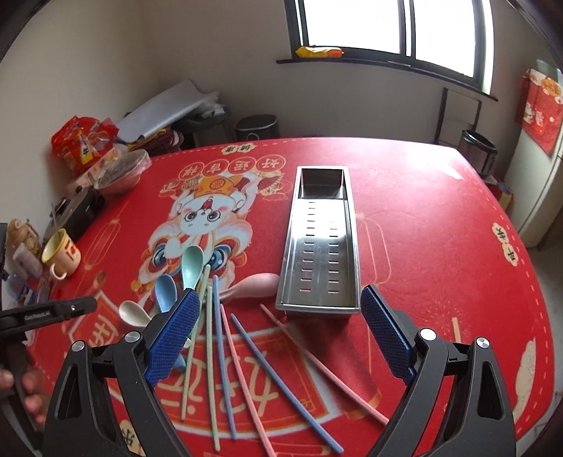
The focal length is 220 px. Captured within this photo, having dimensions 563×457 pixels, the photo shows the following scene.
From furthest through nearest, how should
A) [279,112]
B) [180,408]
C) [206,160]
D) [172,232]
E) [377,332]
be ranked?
[279,112] > [206,160] > [172,232] > [180,408] > [377,332]

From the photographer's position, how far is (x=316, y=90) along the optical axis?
105.7cm

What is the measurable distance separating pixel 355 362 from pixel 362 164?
42.0 centimetres

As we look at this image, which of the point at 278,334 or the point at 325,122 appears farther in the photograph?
the point at 325,122

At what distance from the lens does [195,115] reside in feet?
3.177

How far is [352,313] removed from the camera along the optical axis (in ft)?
0.709

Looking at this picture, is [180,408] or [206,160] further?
[206,160]

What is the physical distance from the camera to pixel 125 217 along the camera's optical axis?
0.448m

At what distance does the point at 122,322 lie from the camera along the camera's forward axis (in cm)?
26.4

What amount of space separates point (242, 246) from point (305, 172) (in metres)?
0.191

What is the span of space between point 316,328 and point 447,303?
0.196 metres

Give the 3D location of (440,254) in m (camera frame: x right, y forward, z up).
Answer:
(0.260, 0.290, -0.041)

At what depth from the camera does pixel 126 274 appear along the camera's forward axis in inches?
12.92

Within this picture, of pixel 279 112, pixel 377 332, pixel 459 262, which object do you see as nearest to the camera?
pixel 377 332

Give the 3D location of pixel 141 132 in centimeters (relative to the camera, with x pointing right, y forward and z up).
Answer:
(-64.1, 78.8, 44.9)

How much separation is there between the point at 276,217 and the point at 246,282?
143 millimetres

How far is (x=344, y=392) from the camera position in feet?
0.614

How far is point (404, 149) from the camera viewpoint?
51.7cm

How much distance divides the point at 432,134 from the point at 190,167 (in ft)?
4.797

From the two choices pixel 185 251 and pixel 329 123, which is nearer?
pixel 185 251

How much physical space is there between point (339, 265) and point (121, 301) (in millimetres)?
367

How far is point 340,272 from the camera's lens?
29.7cm

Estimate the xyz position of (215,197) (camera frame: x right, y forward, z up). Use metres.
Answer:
(-0.139, 0.445, 0.065)
